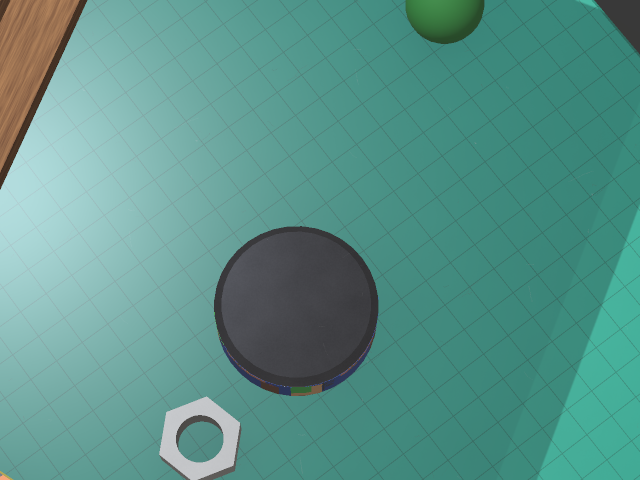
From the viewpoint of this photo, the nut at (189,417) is 102 cm away.
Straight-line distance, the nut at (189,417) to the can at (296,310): 8 cm.
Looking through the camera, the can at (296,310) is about 102 cm away.
